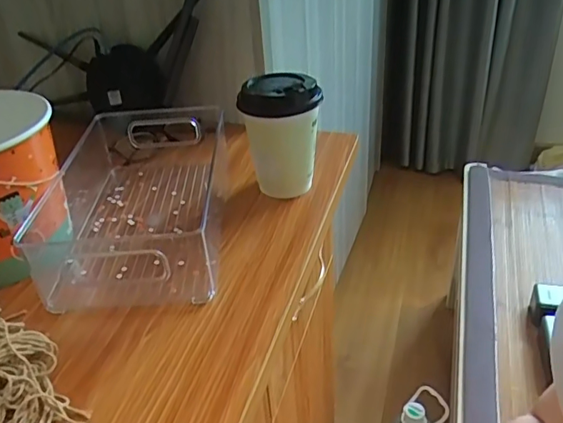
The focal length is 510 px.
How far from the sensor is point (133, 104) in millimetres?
710

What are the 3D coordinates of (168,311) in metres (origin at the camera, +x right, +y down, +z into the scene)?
(-0.094, 0.083, 0.428)

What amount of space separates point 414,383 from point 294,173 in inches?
45.21

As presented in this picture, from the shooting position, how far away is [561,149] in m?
1.659

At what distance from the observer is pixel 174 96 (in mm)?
708

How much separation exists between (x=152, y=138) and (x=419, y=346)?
3.508 ft

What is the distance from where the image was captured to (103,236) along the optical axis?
0.520m

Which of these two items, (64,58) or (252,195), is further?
(64,58)

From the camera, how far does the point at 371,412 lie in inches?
58.89

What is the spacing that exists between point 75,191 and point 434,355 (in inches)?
47.29

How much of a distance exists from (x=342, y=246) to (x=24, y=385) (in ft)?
3.866

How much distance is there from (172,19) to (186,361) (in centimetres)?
47.1

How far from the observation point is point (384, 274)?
1.440 m

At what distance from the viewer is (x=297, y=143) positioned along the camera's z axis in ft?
1.689

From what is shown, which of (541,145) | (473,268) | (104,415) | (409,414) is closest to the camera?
(104,415)

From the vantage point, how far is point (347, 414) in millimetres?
1475

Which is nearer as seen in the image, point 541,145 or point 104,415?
point 104,415

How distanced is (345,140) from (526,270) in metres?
0.552

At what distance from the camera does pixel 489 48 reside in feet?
3.560

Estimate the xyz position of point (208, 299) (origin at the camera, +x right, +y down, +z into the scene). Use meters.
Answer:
(-0.062, 0.075, 0.438)

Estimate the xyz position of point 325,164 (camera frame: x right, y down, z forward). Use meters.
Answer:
(0.052, -0.055, 0.600)

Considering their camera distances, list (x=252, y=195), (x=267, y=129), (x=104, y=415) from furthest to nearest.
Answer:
(x=252, y=195) > (x=267, y=129) > (x=104, y=415)

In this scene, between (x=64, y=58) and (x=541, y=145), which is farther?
(x=541, y=145)
